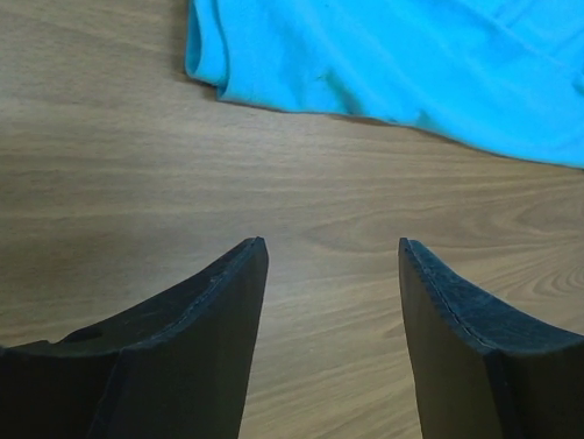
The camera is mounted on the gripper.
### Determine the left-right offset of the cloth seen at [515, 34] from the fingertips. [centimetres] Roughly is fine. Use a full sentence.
I need to move sideways to line up with the cloth seen at [515, 34], and the move is 13 centimetres to the right.

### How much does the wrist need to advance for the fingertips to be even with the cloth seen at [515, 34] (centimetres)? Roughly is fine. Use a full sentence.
Along the tool axis, the cloth seen at [515, 34] sits beyond the tool tip by 23 centimetres.

